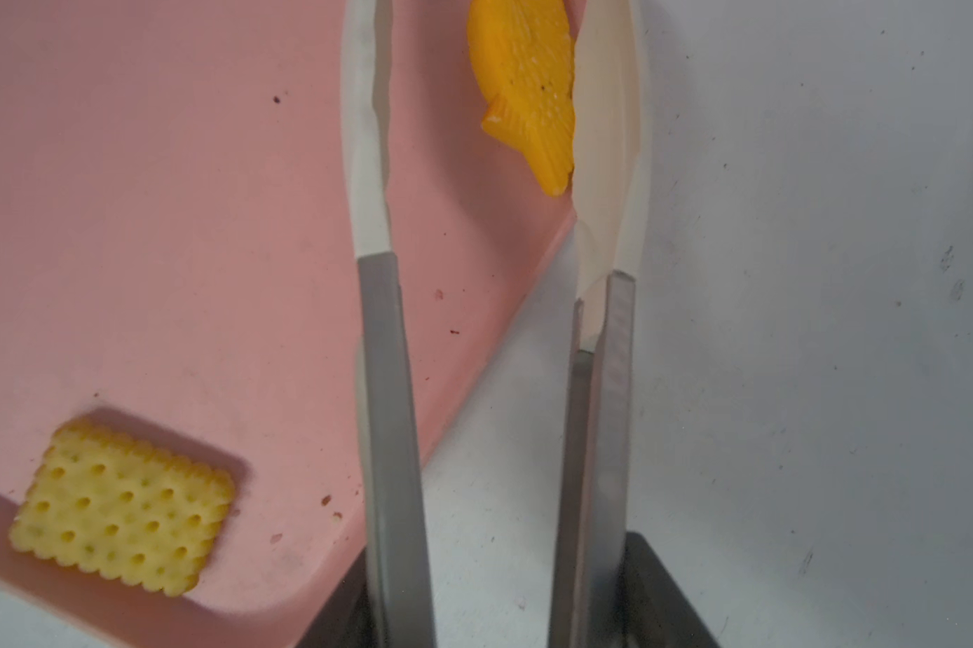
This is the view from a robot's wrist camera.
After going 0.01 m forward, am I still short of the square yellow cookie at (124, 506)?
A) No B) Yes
B

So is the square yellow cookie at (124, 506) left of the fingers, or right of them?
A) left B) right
A

